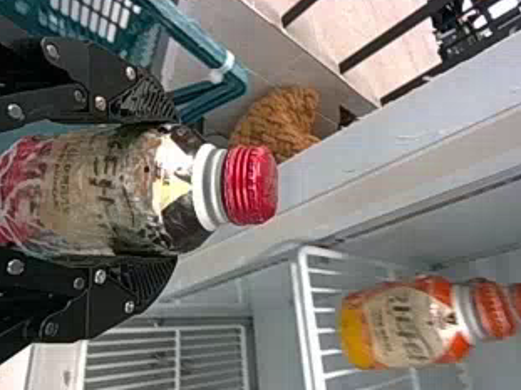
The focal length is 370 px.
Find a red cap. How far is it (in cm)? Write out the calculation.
Pixel: (250, 164)
Endpoints: (250, 148), (250, 223)
Size in the image = 223 - 148 = 75 px
Actual size ≈ 2.8 cm
Depth = focal length × actual size / size in the image = 370 × 2.8 / 75 = 13.8 cm
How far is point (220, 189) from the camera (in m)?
0.13
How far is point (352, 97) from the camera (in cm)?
136.0
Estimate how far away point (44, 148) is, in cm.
14.3
